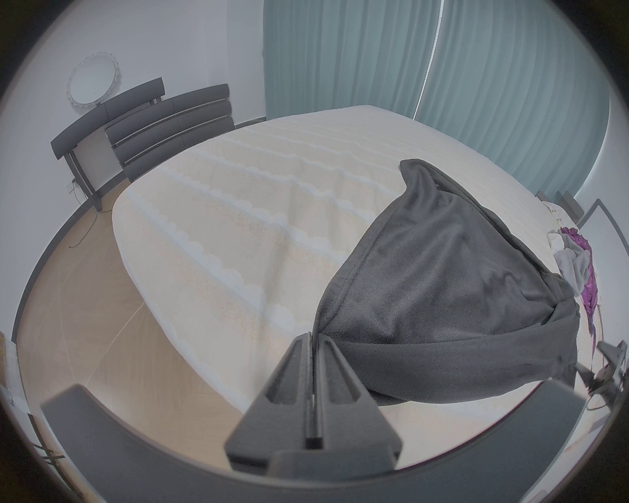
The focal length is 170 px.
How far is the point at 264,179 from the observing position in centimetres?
23.1

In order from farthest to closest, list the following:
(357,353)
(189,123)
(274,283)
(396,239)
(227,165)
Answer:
(189,123) → (227,165) → (396,239) → (274,283) → (357,353)

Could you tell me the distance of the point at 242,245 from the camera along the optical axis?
161mm

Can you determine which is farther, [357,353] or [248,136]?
[248,136]

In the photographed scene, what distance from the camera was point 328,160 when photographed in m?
0.281

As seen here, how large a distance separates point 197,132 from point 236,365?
6.356 feet

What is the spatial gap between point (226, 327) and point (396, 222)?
202 millimetres

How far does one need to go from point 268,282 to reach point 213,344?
0.068 metres

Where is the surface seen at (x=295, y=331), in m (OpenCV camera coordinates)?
(-0.014, 0.061, 0.121)

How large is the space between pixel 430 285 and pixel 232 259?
0.598 ft

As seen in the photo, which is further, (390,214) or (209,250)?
(390,214)

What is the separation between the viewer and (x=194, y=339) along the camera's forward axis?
0.110 meters

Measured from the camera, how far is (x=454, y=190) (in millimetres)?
234

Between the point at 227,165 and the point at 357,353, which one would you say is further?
the point at 227,165

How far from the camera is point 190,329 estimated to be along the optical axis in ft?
0.372

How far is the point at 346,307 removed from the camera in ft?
0.410

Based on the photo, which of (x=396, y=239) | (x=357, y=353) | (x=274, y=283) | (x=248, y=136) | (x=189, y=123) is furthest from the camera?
(x=189, y=123)

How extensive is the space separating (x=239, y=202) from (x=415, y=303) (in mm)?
217

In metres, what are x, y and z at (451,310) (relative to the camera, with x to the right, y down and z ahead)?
(0.123, 0.053, 0.121)

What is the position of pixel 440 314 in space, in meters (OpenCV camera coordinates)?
(0.108, 0.054, 0.120)

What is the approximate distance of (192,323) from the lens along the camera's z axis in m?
0.116

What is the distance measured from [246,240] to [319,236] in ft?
0.245

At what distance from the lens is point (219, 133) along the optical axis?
1.386 meters
